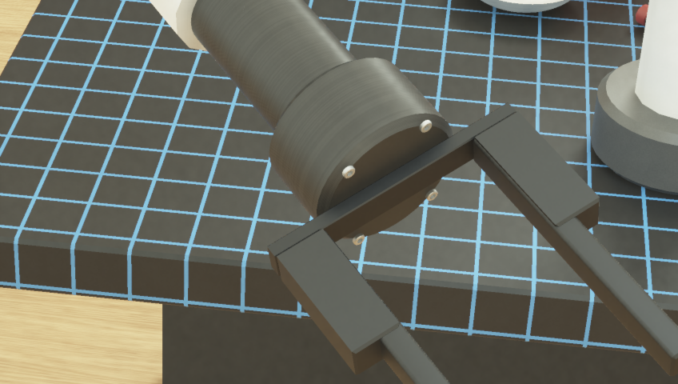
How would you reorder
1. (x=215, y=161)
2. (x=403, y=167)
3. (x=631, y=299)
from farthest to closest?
(x=215, y=161)
(x=403, y=167)
(x=631, y=299)

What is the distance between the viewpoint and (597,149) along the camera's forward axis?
94.4cm

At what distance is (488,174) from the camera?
2.253 feet

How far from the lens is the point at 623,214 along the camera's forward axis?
0.91 m

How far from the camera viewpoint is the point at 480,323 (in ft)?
2.82

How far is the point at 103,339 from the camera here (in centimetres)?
184.5

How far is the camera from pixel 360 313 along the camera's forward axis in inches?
25.31

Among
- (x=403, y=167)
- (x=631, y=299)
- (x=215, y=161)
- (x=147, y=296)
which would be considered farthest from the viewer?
(x=215, y=161)

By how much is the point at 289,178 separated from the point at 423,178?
5.0 cm

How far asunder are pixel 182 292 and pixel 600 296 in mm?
273

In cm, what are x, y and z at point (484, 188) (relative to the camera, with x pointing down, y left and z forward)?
(-0.2, -7.4, 92.0)

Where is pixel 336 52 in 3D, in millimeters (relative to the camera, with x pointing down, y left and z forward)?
(-53, 1, 699)

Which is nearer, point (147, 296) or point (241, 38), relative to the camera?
point (241, 38)

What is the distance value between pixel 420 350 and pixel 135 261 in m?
0.26

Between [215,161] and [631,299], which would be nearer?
[631,299]

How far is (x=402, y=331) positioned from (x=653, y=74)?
0.33 metres

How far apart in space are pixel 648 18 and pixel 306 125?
11.87 inches

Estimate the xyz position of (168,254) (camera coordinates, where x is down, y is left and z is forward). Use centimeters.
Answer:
(2.9, 8.0, 85.8)

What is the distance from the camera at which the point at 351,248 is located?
2.853ft

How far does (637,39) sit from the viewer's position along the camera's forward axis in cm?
106.5

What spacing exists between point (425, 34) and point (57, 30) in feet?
0.69

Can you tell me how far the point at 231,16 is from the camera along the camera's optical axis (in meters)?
0.71
